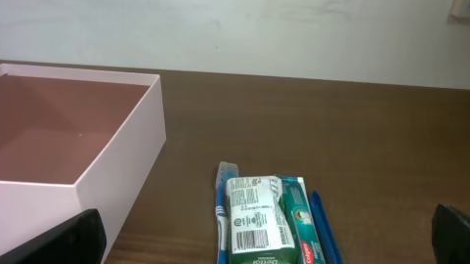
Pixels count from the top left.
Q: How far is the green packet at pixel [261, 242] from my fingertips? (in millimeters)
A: Distance is 174 mm.
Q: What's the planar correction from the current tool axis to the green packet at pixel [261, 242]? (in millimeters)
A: Shift 3 mm right and 131 mm down.
